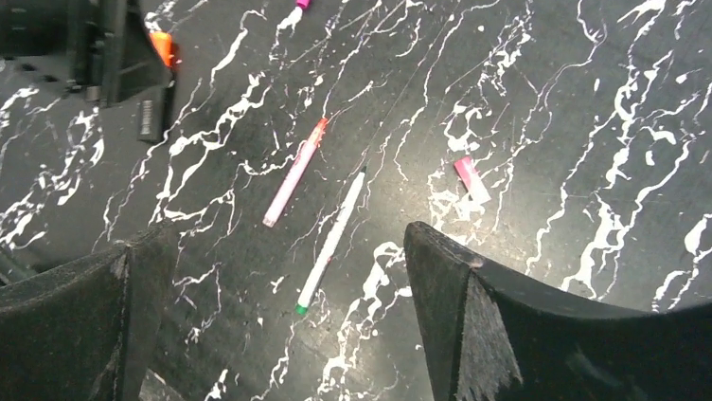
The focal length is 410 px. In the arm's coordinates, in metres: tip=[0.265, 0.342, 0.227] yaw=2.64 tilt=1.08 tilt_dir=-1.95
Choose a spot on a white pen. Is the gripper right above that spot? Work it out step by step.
White pen: at (334, 236)
Spot straight below the gripper: (354, 247)
Gap right in the picture ≈ -0.014 m
Gap up in the picture ≈ 0.009 m
Picture right, in the arm's axes = (cos(yaw), sin(yaw)) = (cos(2.64), sin(2.64)) = (-0.877, 0.481)
Picture up, in the arm's axes = (-sin(yaw), cos(yaw)) = (-0.481, -0.877)
Move = gap right × picture right + gap up × picture up = -0.014 × (-0.877, 0.481) + 0.009 × (-0.481, -0.877) = (0.008, -0.015) m
New position = tip + move = (0.265, 0.342) + (0.008, -0.015) = (0.273, 0.327) m
Distance to move = √(0.008² + (-0.015)²) = 0.017 m
Lined up (within 0.02 m)? 0.017 < 0.02, so yes
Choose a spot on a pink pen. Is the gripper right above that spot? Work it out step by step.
Pink pen: at (309, 148)
Spot straight below the gripper: (354, 247)
Gap right in the picture ≈ -0.035 m
Gap up in the picture ≈ 0.085 m
Picture right, in the arm's axes = (cos(yaw), sin(yaw)) = (cos(2.64), sin(2.64)) = (-0.877, 0.481)
Picture up, in the arm's axes = (-sin(yaw), cos(yaw)) = (-0.481, -0.877)
Move = gap right × picture right + gap up × picture up = -0.035 × (-0.877, 0.481) + 0.085 × (-0.481, -0.877) = (-0.010, -0.091) m
New position = tip + move = (0.265, 0.342) + (-0.010, -0.091) = (0.255, 0.251) m
Distance to move = √((-0.010)² + (-0.091)²) = 0.092 m
Lined up (within 0.02 m)? 0.092 ≥ 0.02, so no
